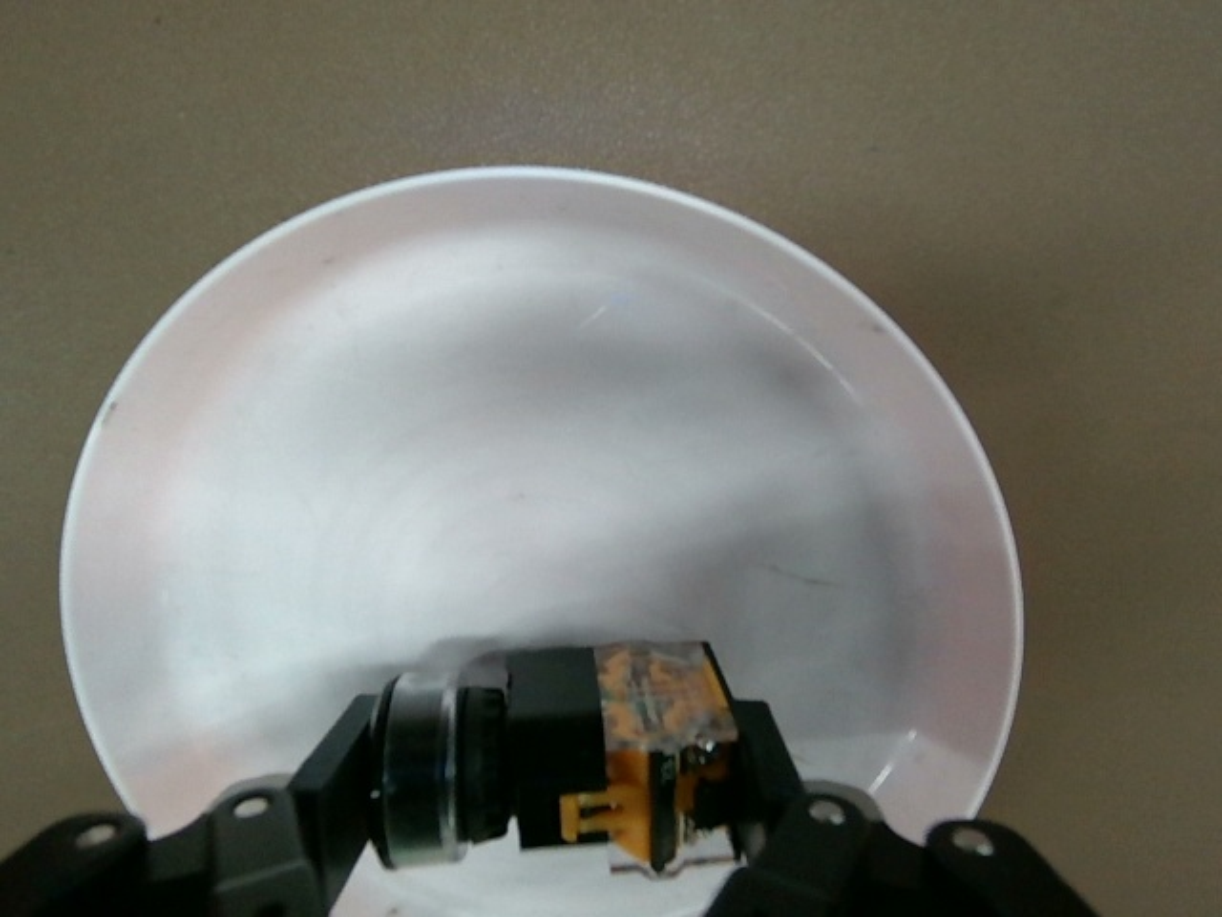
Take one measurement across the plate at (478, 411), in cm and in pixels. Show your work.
Real span: about 17.0 cm
Opposite edges: (69, 499), (1001, 503)
Span in the image = sqrt((1001 - 69)^2 + (503 - 499)^2) = 932 px
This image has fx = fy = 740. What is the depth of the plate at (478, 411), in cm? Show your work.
Distance from the camera = focal length * real span / span in the image = 740 * 17.0 / 932 = 13.5 cm
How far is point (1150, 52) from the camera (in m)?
0.128
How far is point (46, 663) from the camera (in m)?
0.172
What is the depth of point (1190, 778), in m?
0.163
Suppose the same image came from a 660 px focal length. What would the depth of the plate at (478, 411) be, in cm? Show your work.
Distance from the camera = focal length * real span / span in the image = 660 * 17.0 / 932 = 12.0 cm
